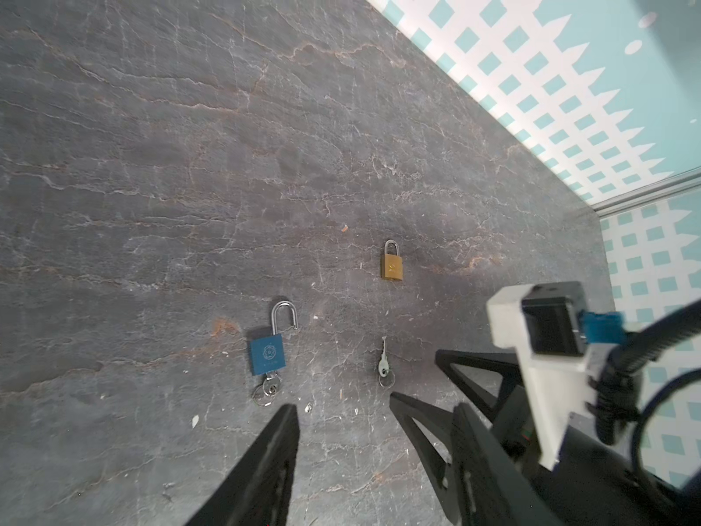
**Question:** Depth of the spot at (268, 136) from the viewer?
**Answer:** Somewhere near 283 millimetres.

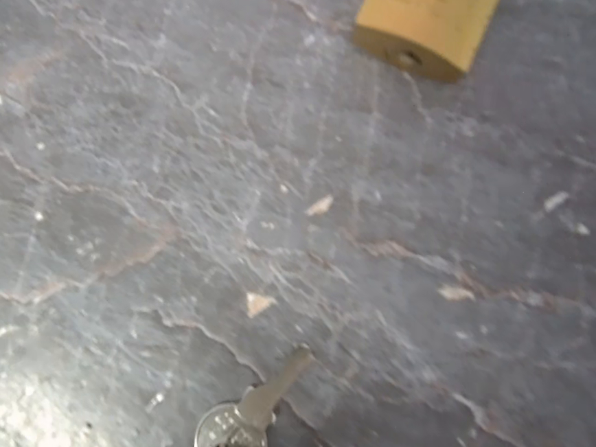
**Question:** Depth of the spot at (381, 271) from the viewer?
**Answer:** Somewhere near 105 millimetres.

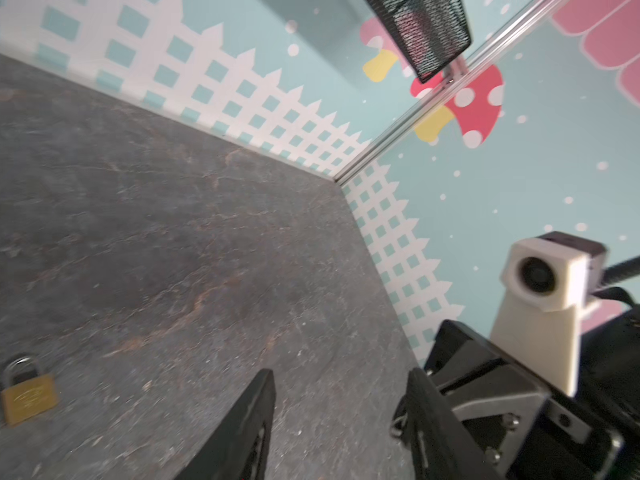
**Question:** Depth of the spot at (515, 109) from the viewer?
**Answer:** Somewhere near 594 millimetres.

